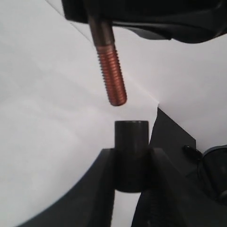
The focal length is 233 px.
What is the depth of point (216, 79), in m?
0.645
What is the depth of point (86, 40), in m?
0.711
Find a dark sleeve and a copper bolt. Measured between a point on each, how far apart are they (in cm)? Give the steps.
Dark sleeve: at (130, 137), depth: about 11.3 cm
Copper bolt: at (111, 71), depth: about 11.8 cm
Difference across the image: about 3.4 cm
Depth difference = 11.8 - 11.3 = 0.5 cm
Total distance = sqrt(difference across the image^2 + depth difference^2) = sqrt(3.4^2 + 0.5^2) = 3.4 cm
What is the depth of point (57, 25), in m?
0.650
